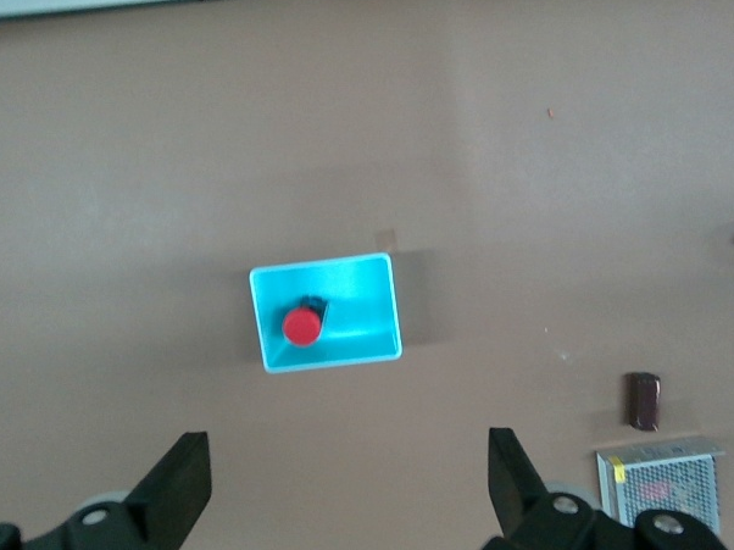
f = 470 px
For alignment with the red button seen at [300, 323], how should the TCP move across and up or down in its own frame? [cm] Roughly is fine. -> 7 to the left, 3 down
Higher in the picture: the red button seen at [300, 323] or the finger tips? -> the red button seen at [300, 323]
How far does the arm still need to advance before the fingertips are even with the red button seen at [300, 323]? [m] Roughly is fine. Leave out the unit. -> 0.31
